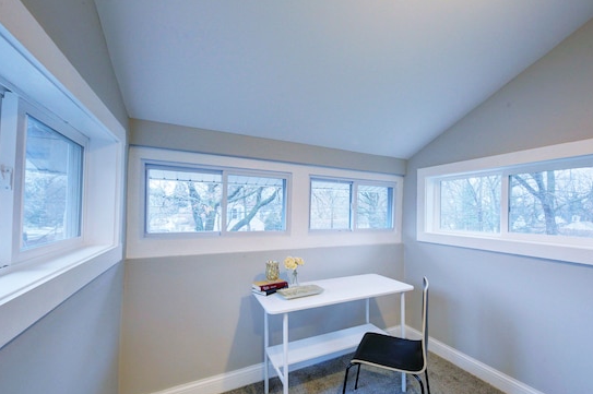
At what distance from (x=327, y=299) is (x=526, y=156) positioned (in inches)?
69.1

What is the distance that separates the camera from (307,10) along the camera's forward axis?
139 cm

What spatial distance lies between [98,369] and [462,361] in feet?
8.69

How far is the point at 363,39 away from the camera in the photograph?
157 cm

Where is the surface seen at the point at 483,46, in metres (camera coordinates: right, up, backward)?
(1.20, 0.96, -1.69)

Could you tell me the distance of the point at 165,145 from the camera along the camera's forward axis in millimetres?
1883

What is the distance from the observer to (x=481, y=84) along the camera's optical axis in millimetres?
1996

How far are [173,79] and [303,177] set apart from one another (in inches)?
47.2

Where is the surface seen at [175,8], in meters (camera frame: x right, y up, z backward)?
(-0.55, 0.87, -1.30)

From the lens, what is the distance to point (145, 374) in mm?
1762

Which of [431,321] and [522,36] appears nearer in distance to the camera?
[522,36]

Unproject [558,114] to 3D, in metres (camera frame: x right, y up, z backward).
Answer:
(1.75, 0.55, -1.71)

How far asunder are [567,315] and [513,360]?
531 millimetres

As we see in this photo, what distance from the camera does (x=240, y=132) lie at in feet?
6.80

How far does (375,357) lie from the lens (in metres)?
1.59

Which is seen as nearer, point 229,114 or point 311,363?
point 229,114

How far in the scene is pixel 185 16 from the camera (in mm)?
1336

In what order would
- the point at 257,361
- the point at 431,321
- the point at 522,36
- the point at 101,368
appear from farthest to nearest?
the point at 431,321
the point at 257,361
the point at 522,36
the point at 101,368

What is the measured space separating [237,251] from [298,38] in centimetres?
150

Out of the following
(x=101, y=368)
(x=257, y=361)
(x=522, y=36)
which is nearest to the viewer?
(x=101, y=368)

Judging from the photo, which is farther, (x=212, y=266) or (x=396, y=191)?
(x=396, y=191)

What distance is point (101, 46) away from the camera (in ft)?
4.24

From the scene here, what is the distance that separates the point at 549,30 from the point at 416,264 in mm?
2055
